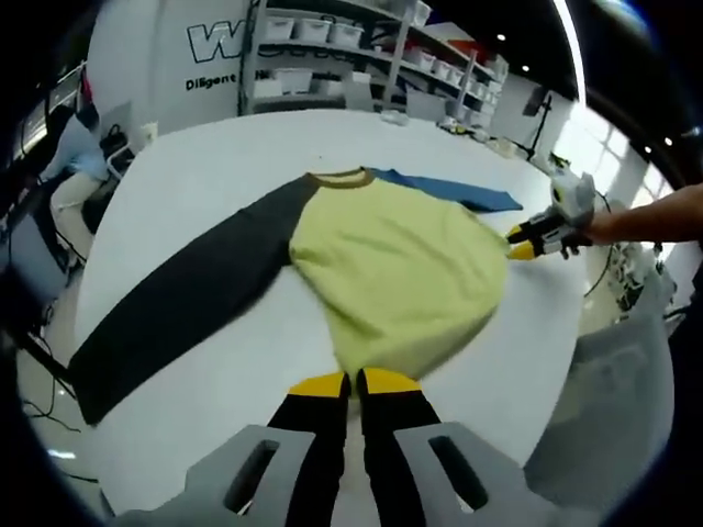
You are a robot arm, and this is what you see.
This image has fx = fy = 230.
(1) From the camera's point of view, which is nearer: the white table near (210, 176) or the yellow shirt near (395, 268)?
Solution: yellow shirt
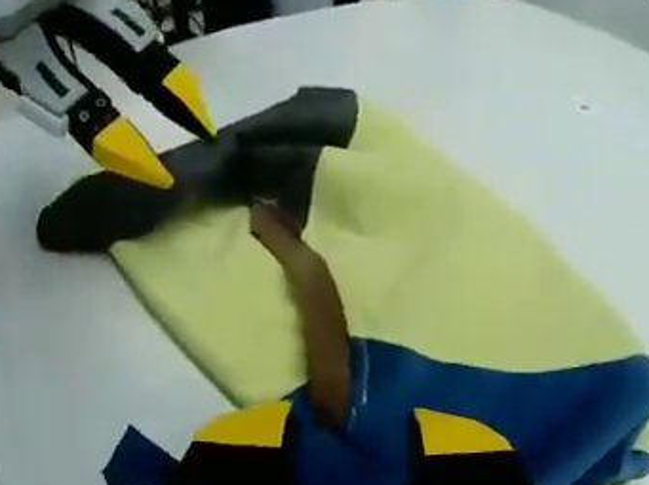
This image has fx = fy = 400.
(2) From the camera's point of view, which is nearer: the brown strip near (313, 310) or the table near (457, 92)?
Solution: brown strip
